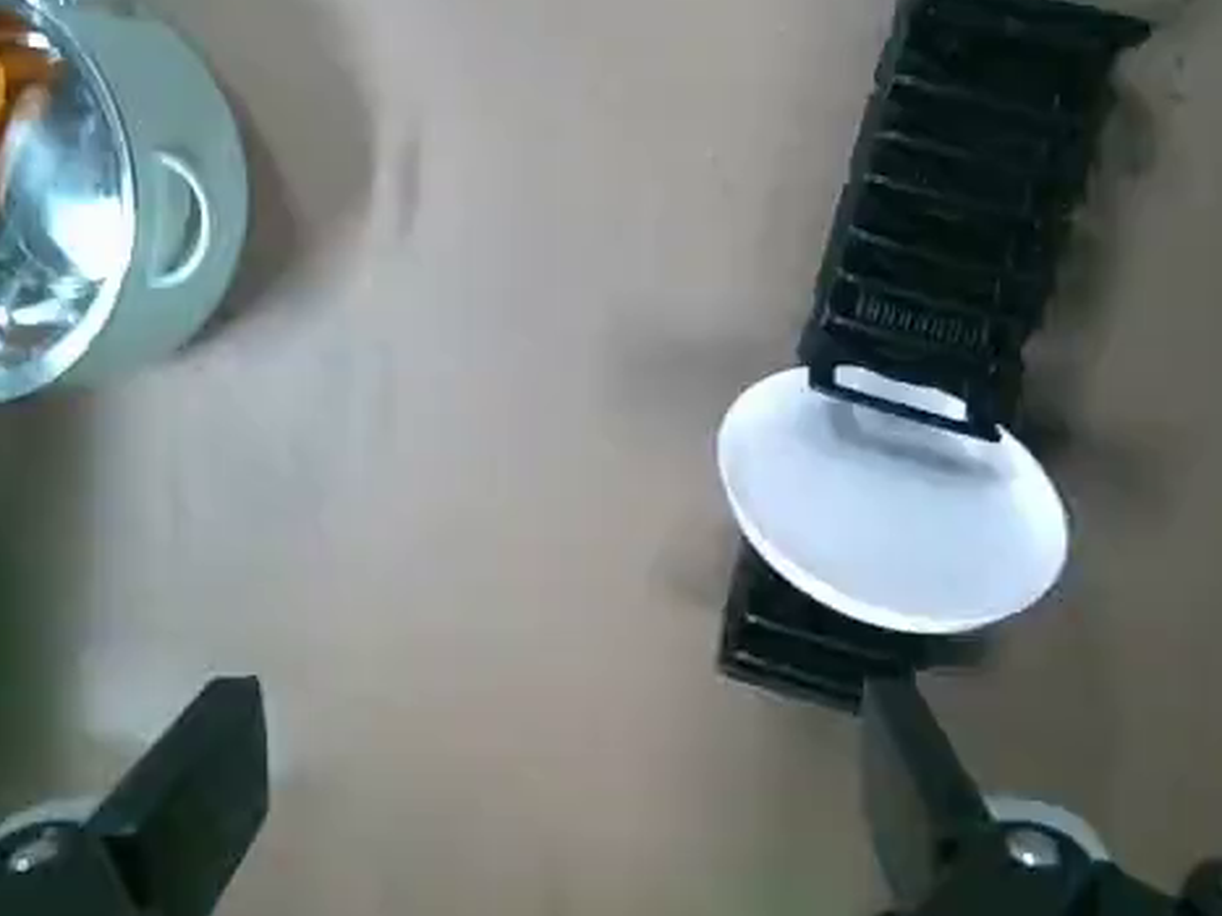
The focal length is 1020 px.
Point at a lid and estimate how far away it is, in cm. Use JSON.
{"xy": [917, 527], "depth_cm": 53.1}
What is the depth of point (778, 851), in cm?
67.1
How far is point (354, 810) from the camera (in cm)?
71.6
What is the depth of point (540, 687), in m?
0.679
